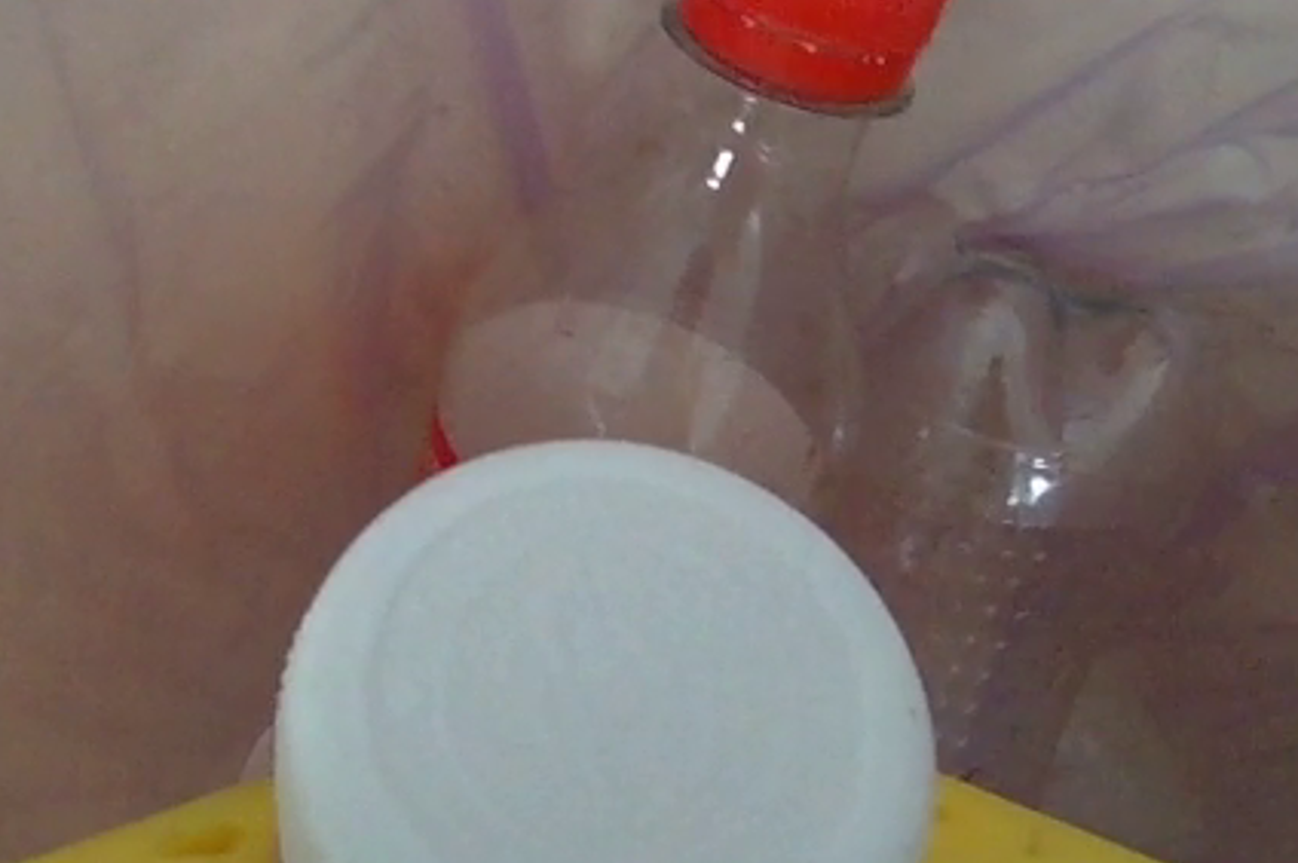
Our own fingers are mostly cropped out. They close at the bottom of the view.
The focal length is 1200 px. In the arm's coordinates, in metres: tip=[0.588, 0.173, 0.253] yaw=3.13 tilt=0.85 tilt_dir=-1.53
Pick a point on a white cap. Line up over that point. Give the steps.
White cap: at (607, 735)
Going straight down, the gripper lands at: (541, 824)
Gap right in the image ≈ 0.006 m
Gap up in the image ≈ 0.003 m
Image right, in the arm's axes = (cos(yaw), sin(yaw)) = (cos(3.13), sin(3.13)) = (-1.000, 0.012)
Image up, in the arm's axes = (-sin(yaw), cos(yaw)) = (-0.012, -1.000)
Move = gap right × image right + gap up × image up = 0.006 × (-1.000, 0.012) + 0.003 × (-0.012, -1.000) = (-0.006, -0.003) m
Target = tip + move = (0.588, 0.173) + (-0.006, -0.003) = (0.582, 0.170) m
Distance to move = √((-0.006)² + (-0.003)²) = 0.007 m
Lined up before the move (within 0.02 m)? 0.007 < 0.02, so yes
